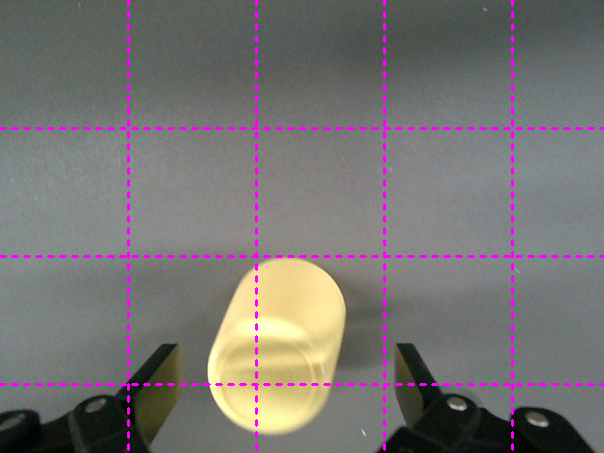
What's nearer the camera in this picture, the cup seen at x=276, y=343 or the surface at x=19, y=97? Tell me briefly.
The cup seen at x=276, y=343 is nearer.
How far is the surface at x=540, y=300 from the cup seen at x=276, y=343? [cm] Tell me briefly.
I get 19.0 cm.
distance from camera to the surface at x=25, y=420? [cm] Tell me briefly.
Depth: 10.1 cm.
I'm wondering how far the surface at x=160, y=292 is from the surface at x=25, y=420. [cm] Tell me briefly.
I get 14.6 cm.
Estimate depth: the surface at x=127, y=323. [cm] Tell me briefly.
Roughly 24.8 cm from the viewpoint.
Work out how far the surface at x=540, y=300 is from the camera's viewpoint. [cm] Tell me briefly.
24.2 cm from the camera.
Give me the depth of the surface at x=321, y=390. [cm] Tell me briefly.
16.4 cm from the camera.
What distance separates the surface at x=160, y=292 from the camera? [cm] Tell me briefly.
I'd estimate 24.5 cm.
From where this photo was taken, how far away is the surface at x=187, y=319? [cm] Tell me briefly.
I'd say 24.8 cm.
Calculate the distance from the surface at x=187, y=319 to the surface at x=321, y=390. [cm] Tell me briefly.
Straight line: 12.1 cm.
